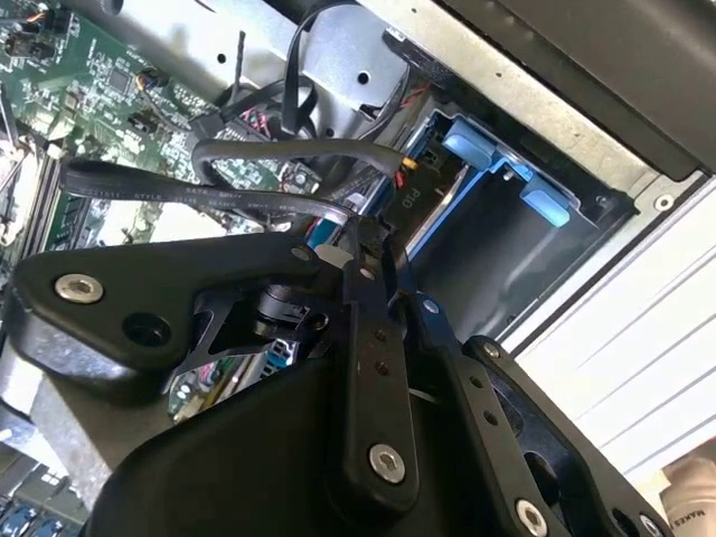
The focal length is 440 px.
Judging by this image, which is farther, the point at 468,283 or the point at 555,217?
the point at 468,283

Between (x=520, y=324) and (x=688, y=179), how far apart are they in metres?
0.066

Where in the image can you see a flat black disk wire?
[224,200]

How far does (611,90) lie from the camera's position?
0.117 meters

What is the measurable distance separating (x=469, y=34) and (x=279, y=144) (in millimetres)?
75

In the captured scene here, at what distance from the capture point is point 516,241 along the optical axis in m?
0.203

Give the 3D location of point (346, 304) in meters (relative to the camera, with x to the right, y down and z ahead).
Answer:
(-0.002, 0.008, 0.100)

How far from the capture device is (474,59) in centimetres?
11.9

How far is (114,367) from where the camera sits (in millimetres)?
63

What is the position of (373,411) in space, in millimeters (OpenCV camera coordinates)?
(3, 23, 72)

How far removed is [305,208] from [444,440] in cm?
9.2

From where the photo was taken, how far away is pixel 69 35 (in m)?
0.275

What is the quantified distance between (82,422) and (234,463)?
0.074 feet

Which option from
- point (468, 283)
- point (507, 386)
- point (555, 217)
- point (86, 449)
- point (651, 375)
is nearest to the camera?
point (86, 449)

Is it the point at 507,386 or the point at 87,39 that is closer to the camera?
the point at 507,386

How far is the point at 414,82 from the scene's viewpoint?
187mm

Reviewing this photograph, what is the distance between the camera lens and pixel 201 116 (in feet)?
0.859

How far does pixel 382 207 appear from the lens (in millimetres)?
155
